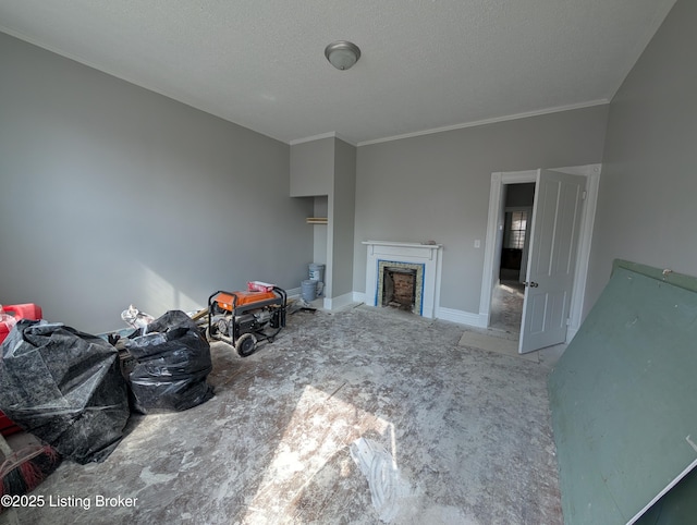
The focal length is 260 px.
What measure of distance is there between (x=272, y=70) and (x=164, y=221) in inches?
83.1

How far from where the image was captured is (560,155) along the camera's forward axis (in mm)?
3195

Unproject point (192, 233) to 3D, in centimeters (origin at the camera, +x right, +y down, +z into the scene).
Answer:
(-206, -38, 343)

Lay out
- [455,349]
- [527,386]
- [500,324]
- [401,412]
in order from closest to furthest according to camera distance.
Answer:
[401,412] → [527,386] → [455,349] → [500,324]

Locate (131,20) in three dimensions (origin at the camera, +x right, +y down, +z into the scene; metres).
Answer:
(-1.64, -1.83, 1.97)

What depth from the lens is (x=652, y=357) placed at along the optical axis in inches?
51.1

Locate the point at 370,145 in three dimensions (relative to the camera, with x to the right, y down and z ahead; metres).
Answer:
(0.39, -2.05, 4.58)

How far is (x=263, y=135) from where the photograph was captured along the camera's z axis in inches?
164

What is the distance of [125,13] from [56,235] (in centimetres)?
199

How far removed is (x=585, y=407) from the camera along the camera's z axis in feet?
5.26

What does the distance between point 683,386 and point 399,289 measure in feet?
12.1

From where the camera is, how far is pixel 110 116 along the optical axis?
2.67 metres

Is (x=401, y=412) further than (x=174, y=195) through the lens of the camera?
No

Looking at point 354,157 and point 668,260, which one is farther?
point 354,157

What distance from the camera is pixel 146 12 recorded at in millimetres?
1893

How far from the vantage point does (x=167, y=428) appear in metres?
1.80

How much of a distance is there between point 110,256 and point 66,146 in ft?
3.53

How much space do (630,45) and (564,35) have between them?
58 cm

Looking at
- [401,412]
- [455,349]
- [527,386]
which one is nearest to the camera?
[401,412]

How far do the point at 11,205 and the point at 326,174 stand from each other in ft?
11.1

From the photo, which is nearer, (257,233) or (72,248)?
(72,248)

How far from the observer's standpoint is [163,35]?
2.11 m

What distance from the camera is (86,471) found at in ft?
4.82
